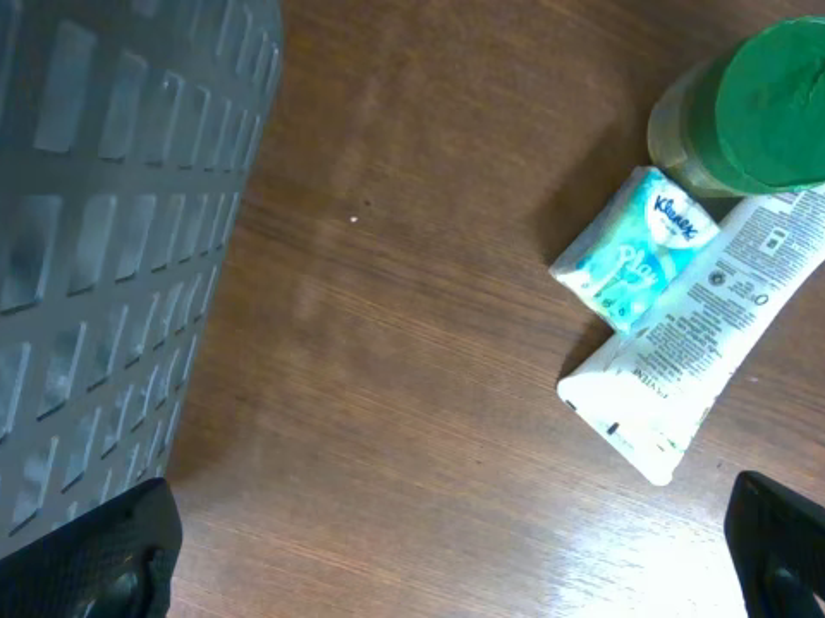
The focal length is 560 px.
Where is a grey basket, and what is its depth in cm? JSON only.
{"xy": [86, 110], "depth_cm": 12.1}
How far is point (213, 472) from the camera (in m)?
0.34
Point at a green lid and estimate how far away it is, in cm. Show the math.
Location: (786, 110)
Opposite edges: (752, 38), (823, 181)
Apparent span = √((823 − 752)² + (181 − 38)²) = 160 px
Real span ≈ 6.3 cm
Depth = focal length × real span ÷ apparent span = 560 × 6.3 ÷ 160 = 22.1 cm
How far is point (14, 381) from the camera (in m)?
0.13
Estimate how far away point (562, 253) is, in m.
0.30
